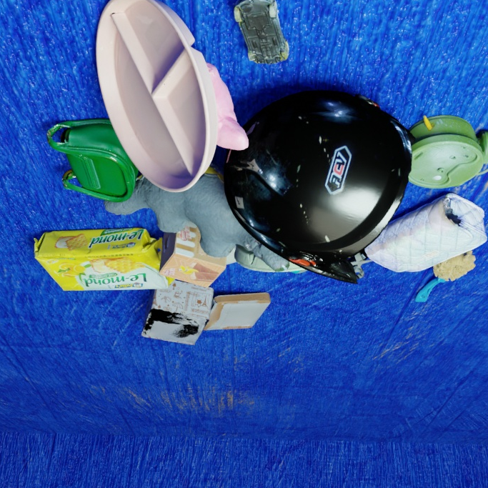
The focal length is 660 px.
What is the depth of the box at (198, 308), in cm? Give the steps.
Edges: (153, 295), (265, 310)
Actual span: about 25.4 cm
Span in pixels = sqrt((265 - 153)^2 + (310 - 295)^2) = 113 px
Distance = focal length * actual span / span in pixels = 660 * 25.4 / 113 = 148.4 cm
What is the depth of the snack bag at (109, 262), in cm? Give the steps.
Edges: (35, 258), (160, 254)
Actual span: about 24.1 cm
Span in pixels = sqrt((160 - 35)^2 + (258 - 254)^2) = 125 px
Distance = focal length * actual span / span in pixels = 660 * 24.1 / 125 = 127.2 cm
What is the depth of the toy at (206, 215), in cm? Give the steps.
Edges: (131, 194), (287, 262)
Actual span: about 26.0 cm
Span in pixels = sqrt((287 - 131)^2 + (262 - 194)^2) = 170 px
Distance = focal length * actual span / span in pixels = 660 * 26.0 / 170 = 100.9 cm
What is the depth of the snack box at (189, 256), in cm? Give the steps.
Edges: (161, 258), (226, 258)
Actual span: about 11.4 cm
Span in pixels = 226 - 161 = 65 px
Distance = focal length * actual span / span in pixels = 660 * 11.4 / 65 = 115.8 cm
